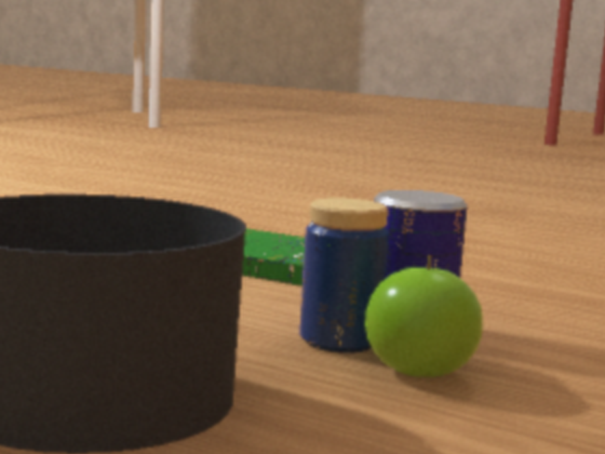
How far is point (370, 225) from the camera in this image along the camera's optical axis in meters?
0.79

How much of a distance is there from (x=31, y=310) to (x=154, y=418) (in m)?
0.10

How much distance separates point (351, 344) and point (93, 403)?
26.4cm

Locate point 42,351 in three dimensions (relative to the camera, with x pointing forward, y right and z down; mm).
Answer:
(569, -142, 68)

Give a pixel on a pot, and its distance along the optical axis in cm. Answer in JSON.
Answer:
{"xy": [44, 312], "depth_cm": 56.5}

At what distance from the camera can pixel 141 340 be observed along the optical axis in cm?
58.2

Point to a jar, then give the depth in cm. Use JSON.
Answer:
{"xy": [342, 271], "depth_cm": 78.5}

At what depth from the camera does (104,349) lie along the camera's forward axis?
574mm

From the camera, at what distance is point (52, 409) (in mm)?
577

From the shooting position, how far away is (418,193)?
87.5 cm

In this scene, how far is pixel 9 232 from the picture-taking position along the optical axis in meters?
0.73

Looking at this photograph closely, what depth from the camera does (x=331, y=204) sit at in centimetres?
80.2

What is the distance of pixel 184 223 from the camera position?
738 mm

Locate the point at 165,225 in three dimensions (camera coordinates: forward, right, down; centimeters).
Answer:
(74.6, -9.7, -0.1)
